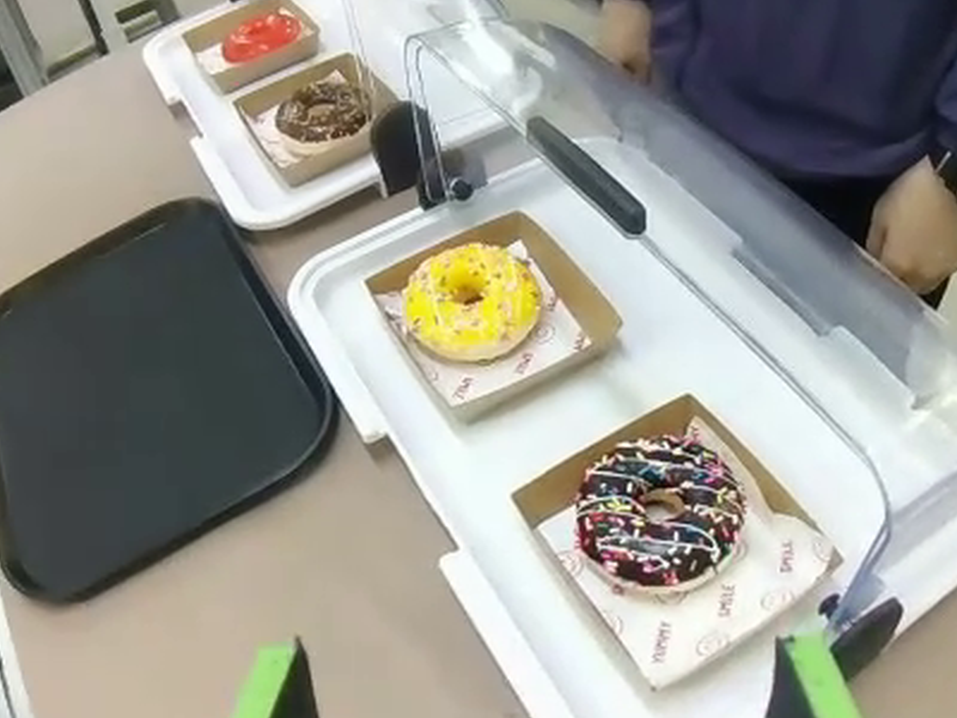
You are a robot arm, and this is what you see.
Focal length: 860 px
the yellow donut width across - 91mm
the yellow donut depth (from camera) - 604mm
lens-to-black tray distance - 612mm
